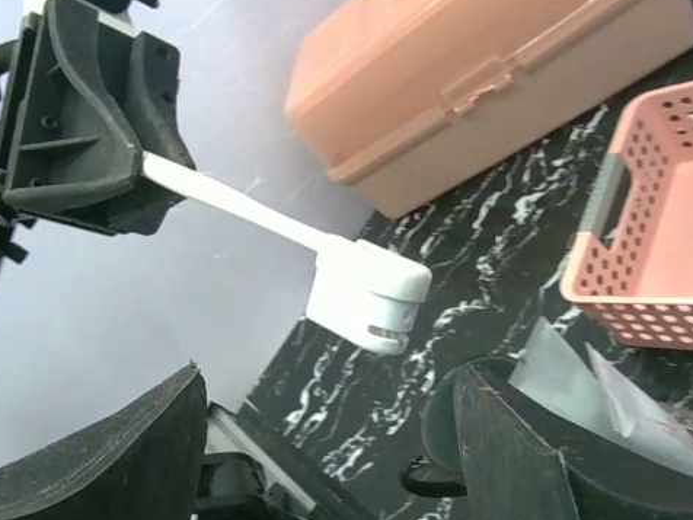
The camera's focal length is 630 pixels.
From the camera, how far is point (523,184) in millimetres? 712 mm
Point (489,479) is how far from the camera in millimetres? 114 mm
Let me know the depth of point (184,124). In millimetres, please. 807 mm
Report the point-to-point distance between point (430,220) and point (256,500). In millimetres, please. 412 mm
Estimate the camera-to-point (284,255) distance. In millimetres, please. 913 mm
